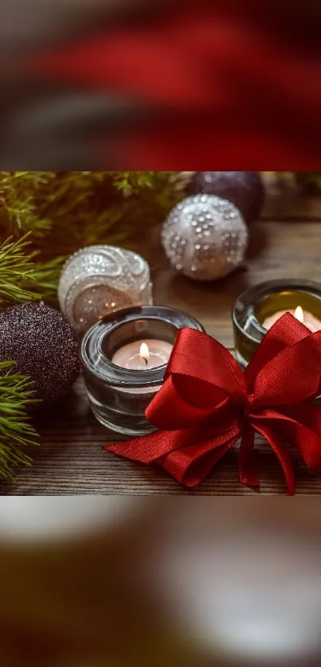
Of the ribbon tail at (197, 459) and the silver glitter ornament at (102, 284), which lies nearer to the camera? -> The ribbon tail
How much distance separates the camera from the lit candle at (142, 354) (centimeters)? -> 61.6 cm
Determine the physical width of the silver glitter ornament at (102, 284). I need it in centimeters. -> 6.1 cm
